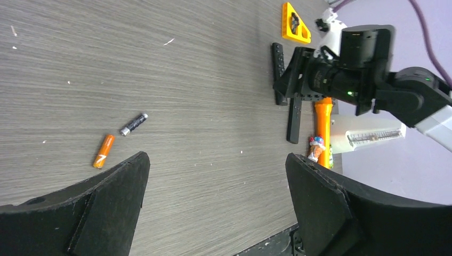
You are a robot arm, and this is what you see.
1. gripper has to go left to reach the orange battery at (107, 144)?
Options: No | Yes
Yes
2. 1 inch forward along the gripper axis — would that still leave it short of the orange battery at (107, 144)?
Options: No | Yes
Yes
